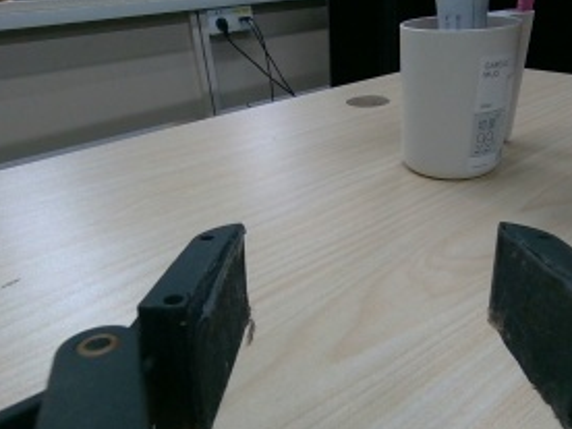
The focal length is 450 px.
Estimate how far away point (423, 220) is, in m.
0.26
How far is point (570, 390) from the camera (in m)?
0.07
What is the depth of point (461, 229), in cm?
25.2
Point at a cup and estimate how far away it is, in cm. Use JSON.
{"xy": [461, 63], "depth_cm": 26.4}
